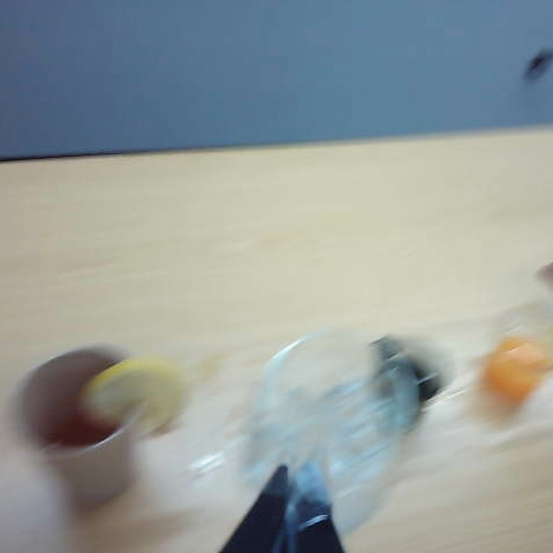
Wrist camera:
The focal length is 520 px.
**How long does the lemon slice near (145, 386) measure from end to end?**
5.7 cm

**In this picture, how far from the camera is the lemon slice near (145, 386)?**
32.6 cm

